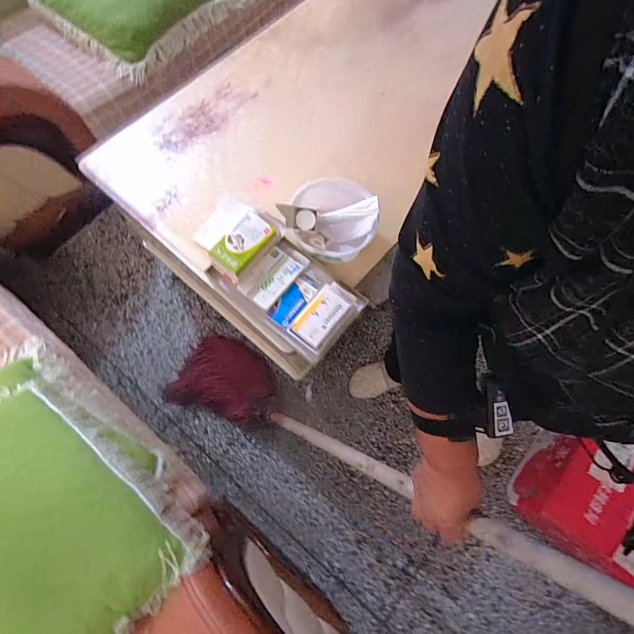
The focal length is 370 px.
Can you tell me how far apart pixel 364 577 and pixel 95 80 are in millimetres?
1707

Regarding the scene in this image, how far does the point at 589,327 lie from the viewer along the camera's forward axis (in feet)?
0.78

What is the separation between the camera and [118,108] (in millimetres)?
1209

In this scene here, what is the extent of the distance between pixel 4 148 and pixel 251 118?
0.70 m

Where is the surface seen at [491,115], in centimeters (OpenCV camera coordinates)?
(9.0, -10.3, 18.8)

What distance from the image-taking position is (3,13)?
1283 millimetres

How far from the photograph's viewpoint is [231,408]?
3.588 ft

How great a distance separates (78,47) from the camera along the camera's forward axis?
1224mm

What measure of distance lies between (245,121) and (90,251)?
31.19 inches

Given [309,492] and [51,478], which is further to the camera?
[309,492]

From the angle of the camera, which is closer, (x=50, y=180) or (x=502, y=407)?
(x=502, y=407)

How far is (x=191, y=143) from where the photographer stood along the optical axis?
0.90m

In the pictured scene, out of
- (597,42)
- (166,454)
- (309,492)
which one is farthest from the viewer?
(309,492)

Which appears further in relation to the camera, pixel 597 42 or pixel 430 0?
pixel 430 0

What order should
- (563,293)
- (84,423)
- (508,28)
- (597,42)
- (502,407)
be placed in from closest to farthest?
(597,42) < (508,28) < (563,293) < (502,407) < (84,423)

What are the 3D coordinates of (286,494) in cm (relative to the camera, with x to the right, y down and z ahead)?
(-9.0, 52.5, 108.2)

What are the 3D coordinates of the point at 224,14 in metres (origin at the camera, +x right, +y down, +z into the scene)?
(-0.323, -1.062, 1.284)

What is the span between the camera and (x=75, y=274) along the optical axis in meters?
1.30

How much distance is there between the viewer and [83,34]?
1197mm

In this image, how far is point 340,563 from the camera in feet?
3.34

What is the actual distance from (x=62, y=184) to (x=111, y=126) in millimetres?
251

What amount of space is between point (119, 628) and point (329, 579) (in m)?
0.61

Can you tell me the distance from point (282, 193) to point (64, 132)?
73.6 cm
